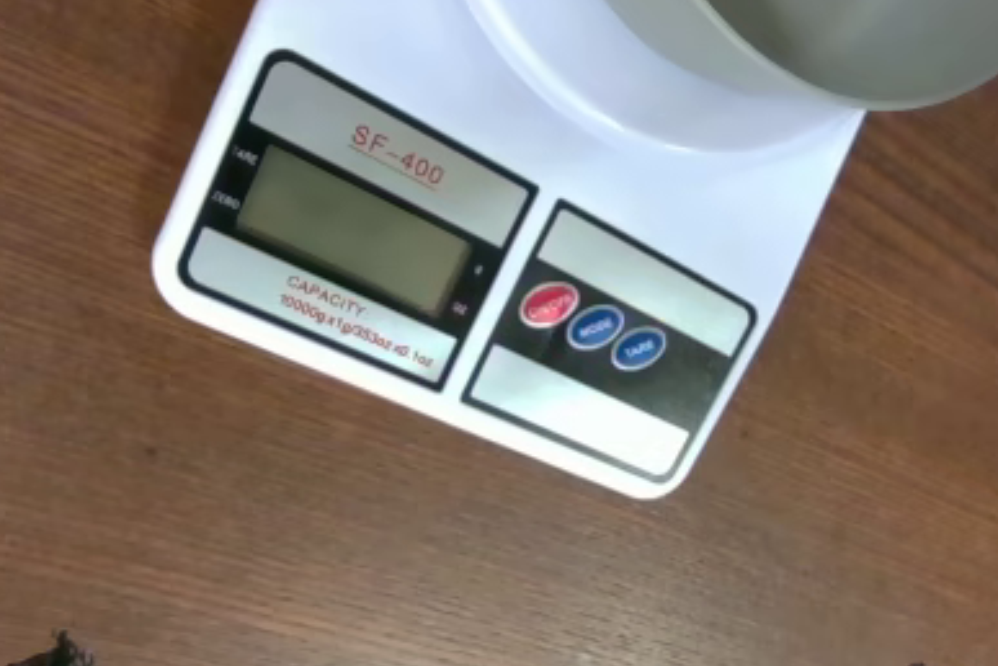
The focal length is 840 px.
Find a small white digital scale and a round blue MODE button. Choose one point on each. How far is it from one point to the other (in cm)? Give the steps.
Small white digital scale: pixel (514, 256), depth: about 20.7 cm
Round blue MODE button: pixel (594, 329), depth: about 21.9 cm
Gap in the image plane: about 2.7 cm
Depth gap = 21.9 - 20.7 = 1.2 cm
Total distance = sqrt(gap in the image plane^2 + depth gap^2) = sqrt(2.7^2 + 1.2^2) = 3.0 cm
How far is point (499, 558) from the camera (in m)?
0.243
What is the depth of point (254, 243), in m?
0.188
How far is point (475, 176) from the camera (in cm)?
19.8
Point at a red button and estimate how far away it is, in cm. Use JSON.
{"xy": [547, 303], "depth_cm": 21.3}
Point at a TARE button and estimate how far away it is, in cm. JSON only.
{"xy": [640, 347], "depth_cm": 22.5}
